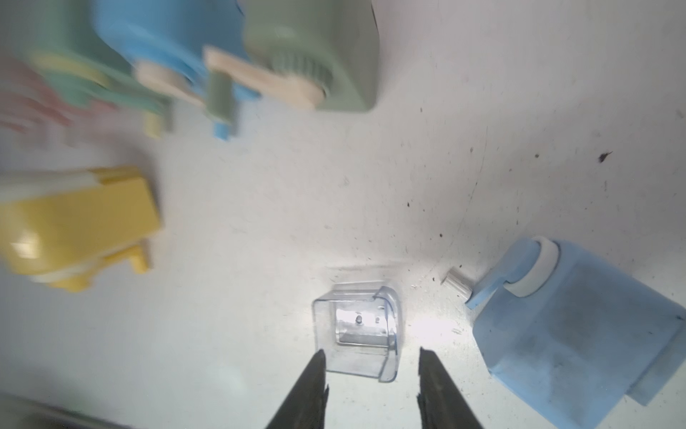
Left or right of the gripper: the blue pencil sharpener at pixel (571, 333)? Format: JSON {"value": "right"}
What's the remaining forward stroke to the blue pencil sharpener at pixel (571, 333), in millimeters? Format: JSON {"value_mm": 20}
